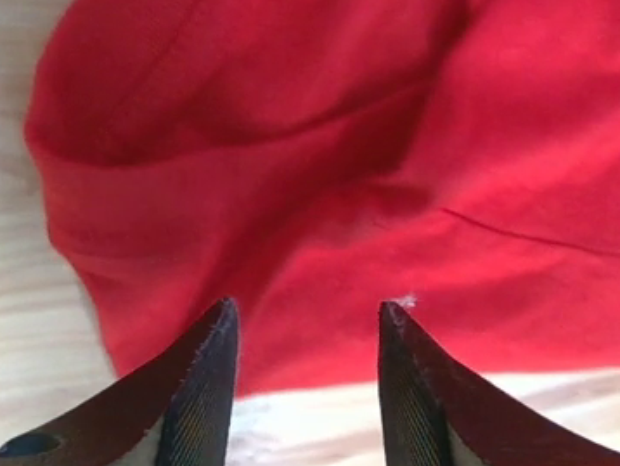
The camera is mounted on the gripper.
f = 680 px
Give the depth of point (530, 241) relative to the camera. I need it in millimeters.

Somewhere near 197 millimeters.

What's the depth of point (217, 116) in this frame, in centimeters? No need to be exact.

14 centimeters.

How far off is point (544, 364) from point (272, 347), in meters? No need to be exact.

Just about 0.10 meters.

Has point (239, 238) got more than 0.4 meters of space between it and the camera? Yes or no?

no

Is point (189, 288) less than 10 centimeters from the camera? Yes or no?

no

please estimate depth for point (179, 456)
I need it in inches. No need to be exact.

Close to 3 inches.

